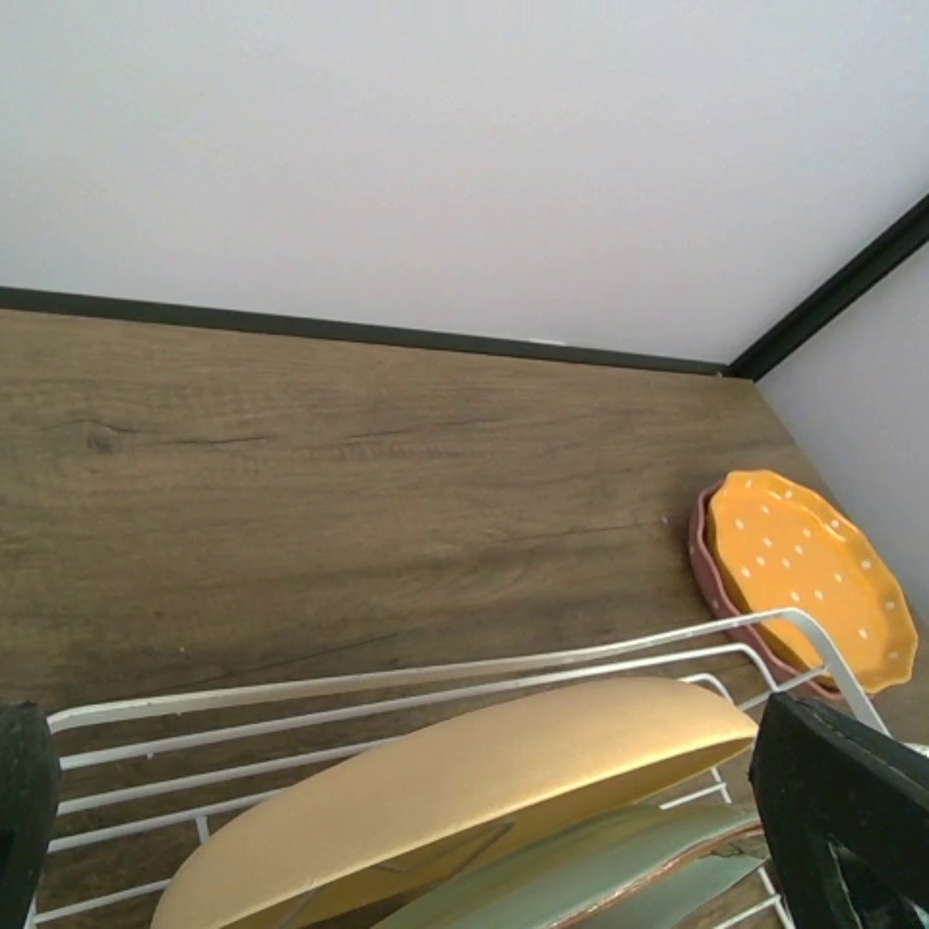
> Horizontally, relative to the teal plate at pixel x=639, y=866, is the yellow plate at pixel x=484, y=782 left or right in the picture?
left
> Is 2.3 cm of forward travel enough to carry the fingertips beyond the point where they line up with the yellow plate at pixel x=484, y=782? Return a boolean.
False
